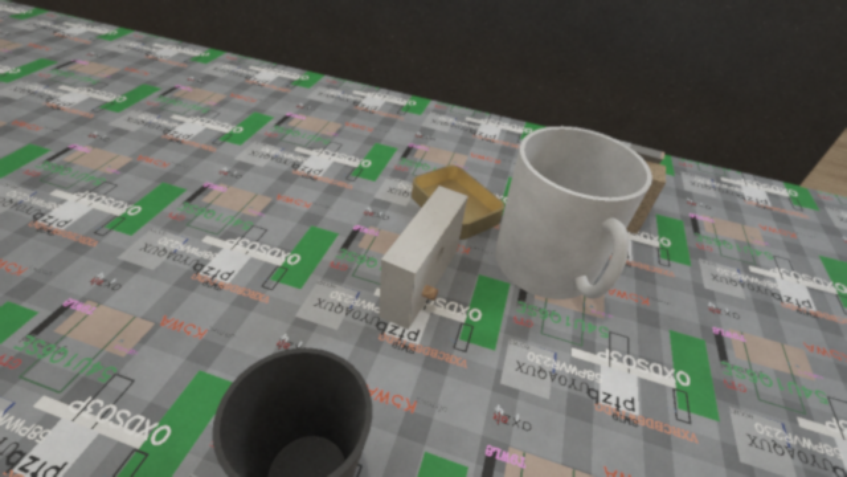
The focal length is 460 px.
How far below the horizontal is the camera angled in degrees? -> around 43°
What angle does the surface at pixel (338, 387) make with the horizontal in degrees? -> around 82°
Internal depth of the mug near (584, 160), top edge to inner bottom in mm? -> around 105 millimetres
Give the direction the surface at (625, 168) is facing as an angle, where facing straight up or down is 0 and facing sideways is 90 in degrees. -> around 89°
